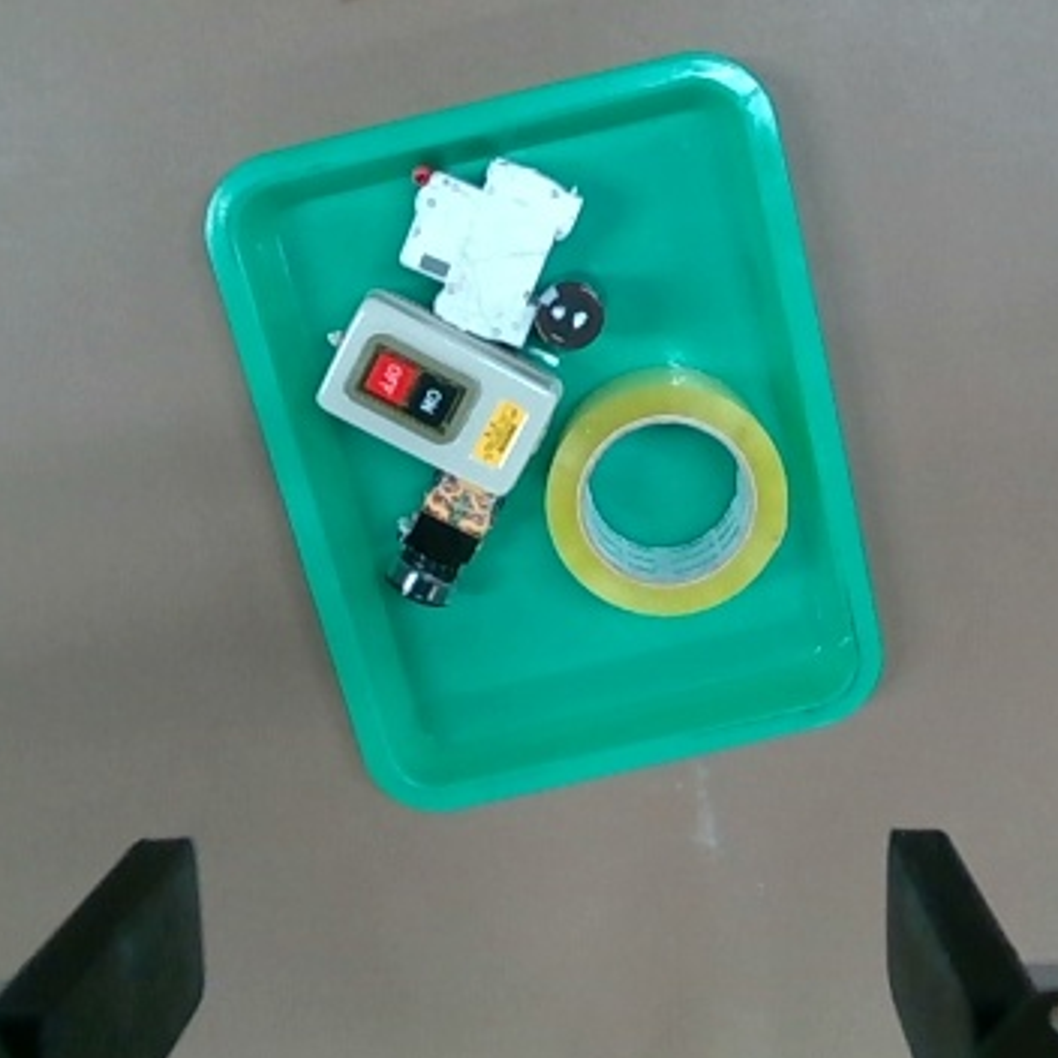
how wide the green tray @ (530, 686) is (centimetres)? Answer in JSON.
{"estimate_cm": 26.3}
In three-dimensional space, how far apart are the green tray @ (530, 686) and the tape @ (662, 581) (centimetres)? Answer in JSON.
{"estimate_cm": 10.8}
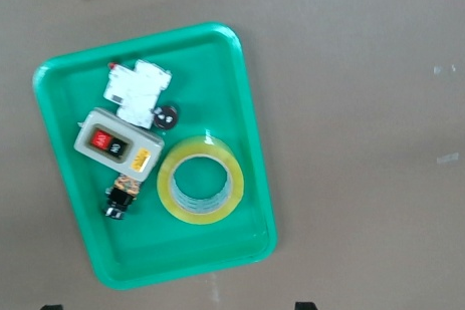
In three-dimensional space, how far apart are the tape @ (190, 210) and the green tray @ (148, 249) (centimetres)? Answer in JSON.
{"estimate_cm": 11.1}
